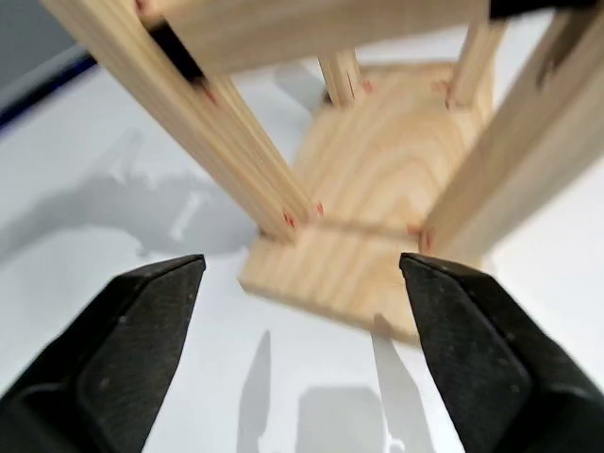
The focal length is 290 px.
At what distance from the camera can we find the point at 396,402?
14.6 centimetres

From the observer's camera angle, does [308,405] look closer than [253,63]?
No

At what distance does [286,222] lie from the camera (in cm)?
19.3

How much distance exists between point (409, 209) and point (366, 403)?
12.0 cm

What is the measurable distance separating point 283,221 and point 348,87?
0.150 metres

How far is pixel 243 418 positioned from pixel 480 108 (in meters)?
0.272

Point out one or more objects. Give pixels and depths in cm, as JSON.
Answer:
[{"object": "seat board", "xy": [377, 180], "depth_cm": 21.1}]

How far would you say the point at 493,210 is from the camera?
110 mm

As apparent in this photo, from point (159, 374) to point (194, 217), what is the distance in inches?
7.61

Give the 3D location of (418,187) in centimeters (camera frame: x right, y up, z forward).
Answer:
(8.1, 3.8, 19.9)

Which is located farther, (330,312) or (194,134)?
(330,312)

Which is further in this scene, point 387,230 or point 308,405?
point 387,230

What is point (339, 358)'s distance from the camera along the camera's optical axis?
0.163 meters

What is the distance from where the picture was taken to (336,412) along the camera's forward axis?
0.150m

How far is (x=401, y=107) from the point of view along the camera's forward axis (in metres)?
0.242

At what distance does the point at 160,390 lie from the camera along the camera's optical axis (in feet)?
0.244

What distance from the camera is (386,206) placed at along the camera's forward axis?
0.198 m

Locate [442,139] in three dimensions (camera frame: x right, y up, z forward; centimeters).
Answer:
(10.5, 7.7, 21.4)
